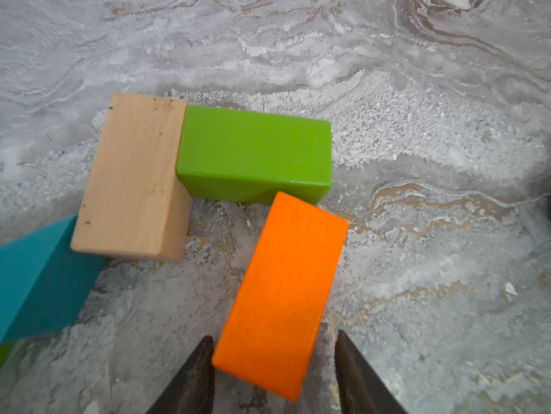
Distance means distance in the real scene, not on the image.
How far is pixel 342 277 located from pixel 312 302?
0.122ft

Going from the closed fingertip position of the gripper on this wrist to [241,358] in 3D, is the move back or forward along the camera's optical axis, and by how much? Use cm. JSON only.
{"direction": "back", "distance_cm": 2.2}

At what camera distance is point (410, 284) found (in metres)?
0.113

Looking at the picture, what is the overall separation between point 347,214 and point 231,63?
0.339 feet

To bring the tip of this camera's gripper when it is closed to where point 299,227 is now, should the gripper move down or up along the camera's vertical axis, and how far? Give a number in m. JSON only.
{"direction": "up", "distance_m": 0.045}

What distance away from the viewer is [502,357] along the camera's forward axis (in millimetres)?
110

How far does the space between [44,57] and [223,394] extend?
17.9 cm

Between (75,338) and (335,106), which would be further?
(335,106)

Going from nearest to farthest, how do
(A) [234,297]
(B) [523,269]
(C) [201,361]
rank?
(C) [201,361]
(A) [234,297]
(B) [523,269]

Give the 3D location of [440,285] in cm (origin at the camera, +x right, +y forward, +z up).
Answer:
(8.3, 11.5, -3.7)

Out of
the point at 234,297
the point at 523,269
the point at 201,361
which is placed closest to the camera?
the point at 201,361

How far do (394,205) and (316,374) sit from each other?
0.086 metres

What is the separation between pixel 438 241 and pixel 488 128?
0.082 meters

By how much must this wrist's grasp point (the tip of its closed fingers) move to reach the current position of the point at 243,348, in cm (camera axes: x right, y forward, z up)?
(-1.0, -2.1, 1.0)

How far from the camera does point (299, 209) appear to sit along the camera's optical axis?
0.086 metres

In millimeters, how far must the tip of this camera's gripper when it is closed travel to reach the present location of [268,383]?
23

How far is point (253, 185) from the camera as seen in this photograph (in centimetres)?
9.2

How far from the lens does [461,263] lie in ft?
0.392

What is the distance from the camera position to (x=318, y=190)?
0.094m

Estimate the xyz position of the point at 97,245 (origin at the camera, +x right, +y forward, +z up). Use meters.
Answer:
(-0.058, 0.075, -0.012)

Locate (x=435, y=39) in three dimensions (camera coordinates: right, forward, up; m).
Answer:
(0.108, 0.159, 0.106)

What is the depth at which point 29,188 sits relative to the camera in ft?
0.344

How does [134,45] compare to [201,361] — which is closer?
[201,361]

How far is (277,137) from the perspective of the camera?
0.303 feet

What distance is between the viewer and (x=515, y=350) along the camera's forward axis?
11.1cm

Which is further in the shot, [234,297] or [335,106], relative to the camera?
[335,106]

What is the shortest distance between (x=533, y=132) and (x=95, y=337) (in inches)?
10.25
